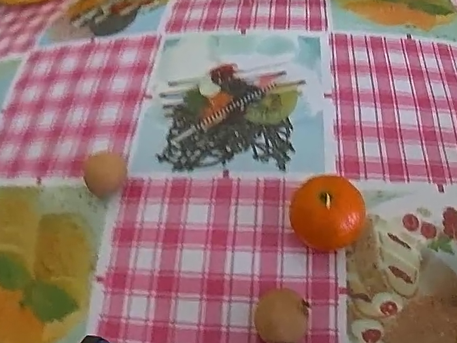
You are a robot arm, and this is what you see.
1. Would the pale round fruit at (103, 172) be on the left or right hand side of a person looking over the camera's shoulder?
Left
2. If this photo were mirrored horizontally, would the orange at (327, 213) appear to the right or left of the pale round fruit at (103, 172)?
Left
